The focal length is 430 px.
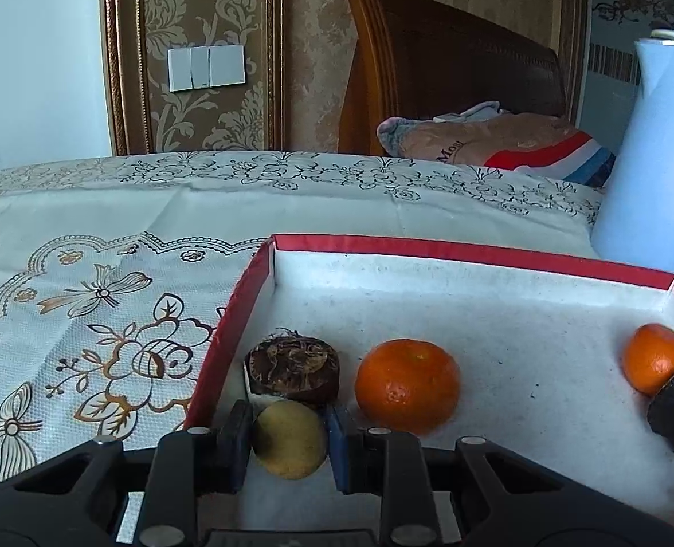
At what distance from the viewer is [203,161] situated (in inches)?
19.33

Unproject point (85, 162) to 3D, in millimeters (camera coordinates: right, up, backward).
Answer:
(-333, 157, -493)

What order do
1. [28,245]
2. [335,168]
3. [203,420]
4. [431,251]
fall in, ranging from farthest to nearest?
[335,168], [28,245], [431,251], [203,420]

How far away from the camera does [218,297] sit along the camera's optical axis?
251 millimetres

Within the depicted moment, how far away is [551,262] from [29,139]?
85.6 cm

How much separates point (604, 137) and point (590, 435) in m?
3.680

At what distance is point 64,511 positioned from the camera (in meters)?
0.053

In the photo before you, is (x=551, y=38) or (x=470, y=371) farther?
(x=551, y=38)

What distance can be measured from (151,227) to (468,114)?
1277 millimetres

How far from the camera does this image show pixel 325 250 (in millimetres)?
250

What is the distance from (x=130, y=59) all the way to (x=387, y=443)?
0.817 metres

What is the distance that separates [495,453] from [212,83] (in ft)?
2.936

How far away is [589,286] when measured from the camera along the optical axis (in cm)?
26.3

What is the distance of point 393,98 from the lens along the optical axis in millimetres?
1085

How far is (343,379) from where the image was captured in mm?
199

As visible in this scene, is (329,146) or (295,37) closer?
(295,37)

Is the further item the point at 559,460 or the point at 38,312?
the point at 38,312

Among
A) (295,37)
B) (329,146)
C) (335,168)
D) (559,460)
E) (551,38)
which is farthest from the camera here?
(551,38)

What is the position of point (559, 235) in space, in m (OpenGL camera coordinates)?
(0.220, 0.041, -0.384)

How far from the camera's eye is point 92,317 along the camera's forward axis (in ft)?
0.731

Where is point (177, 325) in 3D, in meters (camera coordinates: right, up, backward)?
(-0.088, -0.028, -0.225)

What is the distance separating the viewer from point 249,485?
0.478 ft
